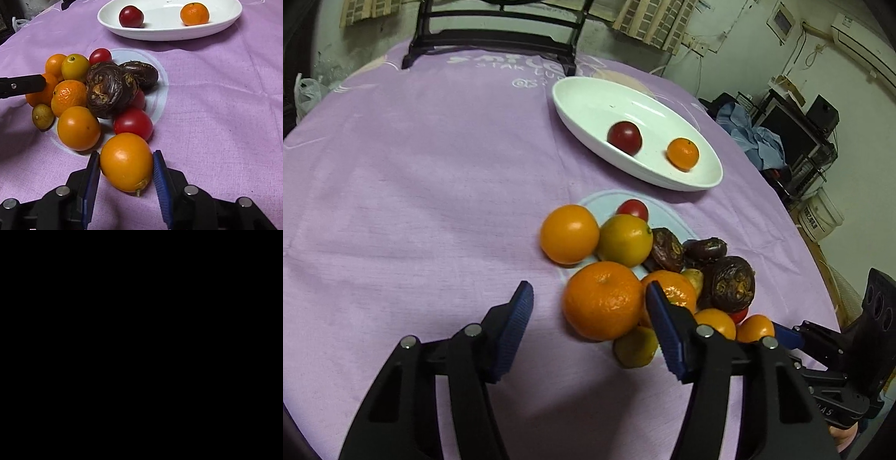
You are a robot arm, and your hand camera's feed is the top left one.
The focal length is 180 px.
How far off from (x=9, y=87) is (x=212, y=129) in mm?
183

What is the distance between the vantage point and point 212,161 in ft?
0.42

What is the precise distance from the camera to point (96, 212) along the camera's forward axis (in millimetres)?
119

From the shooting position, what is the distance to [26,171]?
0.15 m

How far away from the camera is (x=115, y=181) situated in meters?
0.11

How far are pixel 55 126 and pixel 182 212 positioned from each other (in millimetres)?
159

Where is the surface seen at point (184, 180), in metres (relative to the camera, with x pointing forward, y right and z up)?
(0.093, 0.024, -0.035)

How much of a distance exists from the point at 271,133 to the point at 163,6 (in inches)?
12.85

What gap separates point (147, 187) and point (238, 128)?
0.284 feet

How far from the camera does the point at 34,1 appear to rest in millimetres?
1188

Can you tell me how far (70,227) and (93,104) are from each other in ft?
0.31

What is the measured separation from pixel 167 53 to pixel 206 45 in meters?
0.05

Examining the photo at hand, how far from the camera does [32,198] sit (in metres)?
0.13

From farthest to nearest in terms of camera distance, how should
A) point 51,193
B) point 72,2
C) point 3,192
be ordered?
point 72,2
point 3,192
point 51,193

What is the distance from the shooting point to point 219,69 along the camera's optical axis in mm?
188

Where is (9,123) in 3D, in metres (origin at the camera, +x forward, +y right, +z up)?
(0.203, -0.179, -0.013)

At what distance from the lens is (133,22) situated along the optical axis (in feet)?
0.84

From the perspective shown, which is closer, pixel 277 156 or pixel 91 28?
pixel 277 156

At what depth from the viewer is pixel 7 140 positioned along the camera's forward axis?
184mm

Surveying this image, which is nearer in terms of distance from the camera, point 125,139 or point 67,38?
point 125,139

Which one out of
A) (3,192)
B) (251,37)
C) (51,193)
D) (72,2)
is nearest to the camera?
(51,193)

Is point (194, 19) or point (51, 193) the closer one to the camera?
point (51, 193)

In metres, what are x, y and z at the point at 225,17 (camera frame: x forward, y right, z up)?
(0.258, 0.145, 0.162)
